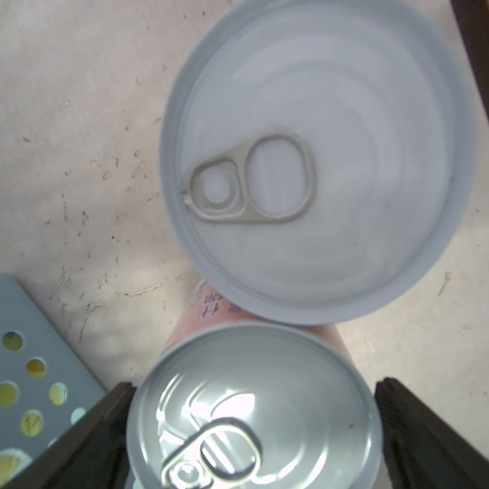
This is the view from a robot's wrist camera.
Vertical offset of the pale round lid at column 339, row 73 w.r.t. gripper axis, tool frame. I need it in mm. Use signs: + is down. -91
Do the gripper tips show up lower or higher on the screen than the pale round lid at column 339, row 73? lower
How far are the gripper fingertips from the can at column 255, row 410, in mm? 14
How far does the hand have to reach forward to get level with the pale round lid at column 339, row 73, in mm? 10
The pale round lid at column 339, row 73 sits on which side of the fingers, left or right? right
